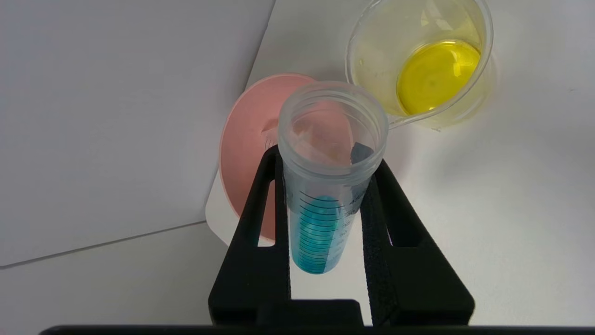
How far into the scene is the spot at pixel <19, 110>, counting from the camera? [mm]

221mm

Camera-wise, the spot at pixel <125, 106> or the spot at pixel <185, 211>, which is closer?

The spot at pixel <125, 106>

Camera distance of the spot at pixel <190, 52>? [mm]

305mm

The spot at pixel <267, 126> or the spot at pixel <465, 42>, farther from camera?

The spot at pixel <267, 126>

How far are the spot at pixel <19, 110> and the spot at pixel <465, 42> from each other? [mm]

351mm

